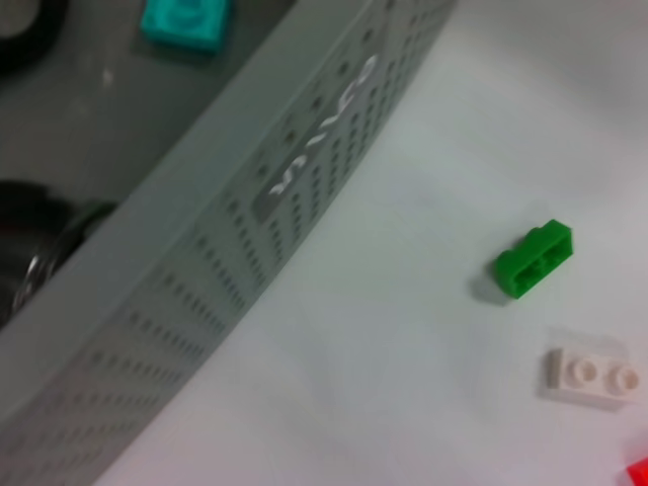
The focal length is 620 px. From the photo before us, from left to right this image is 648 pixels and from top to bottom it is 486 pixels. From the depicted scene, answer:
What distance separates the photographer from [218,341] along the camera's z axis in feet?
0.72

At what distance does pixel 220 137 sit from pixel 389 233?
164 mm

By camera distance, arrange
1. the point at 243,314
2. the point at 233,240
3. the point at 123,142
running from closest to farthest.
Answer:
the point at 233,240, the point at 243,314, the point at 123,142

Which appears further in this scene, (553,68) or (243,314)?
(553,68)

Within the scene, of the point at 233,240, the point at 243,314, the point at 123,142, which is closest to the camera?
the point at 233,240

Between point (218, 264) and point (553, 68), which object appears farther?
point (553, 68)

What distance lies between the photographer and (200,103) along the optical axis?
266 mm

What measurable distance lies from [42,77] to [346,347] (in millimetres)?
172

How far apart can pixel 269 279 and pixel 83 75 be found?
12.6 centimetres

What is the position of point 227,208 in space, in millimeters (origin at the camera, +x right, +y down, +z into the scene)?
(-18, -8, 125)

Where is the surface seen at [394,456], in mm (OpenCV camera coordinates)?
(29, 78, 231)

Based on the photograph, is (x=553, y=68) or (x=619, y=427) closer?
(x=619, y=427)

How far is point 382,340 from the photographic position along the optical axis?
0.24 m

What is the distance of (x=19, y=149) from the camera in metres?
0.26

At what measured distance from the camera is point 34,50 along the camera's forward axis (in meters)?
0.26

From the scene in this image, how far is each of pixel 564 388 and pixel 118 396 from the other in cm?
16.3

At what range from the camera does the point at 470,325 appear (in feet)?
0.80

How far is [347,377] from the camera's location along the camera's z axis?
238 mm

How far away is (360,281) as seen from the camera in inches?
9.75

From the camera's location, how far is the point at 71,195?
0.25 m

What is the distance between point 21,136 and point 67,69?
3.5 cm

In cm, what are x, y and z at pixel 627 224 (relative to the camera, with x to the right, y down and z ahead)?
(12.8, -0.9, 25.8)

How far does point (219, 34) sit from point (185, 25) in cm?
1.4
